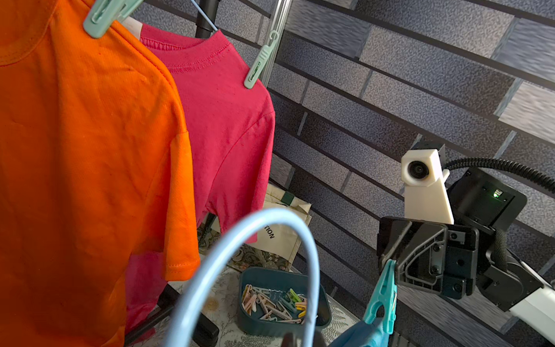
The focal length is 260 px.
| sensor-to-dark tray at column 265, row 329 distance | 0.601 m |
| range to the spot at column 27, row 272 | 0.358 m |
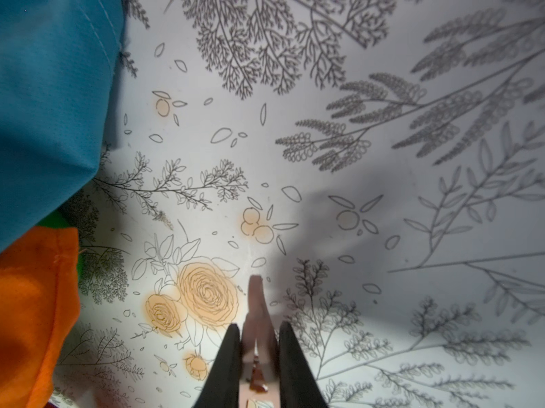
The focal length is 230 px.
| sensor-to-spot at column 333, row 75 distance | 0.082 m |
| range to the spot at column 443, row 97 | 0.075 m |
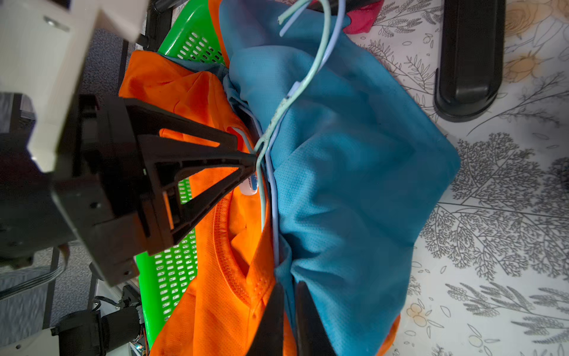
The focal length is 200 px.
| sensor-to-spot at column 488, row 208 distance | 0.161 m |
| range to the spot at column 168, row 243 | 0.119 m |
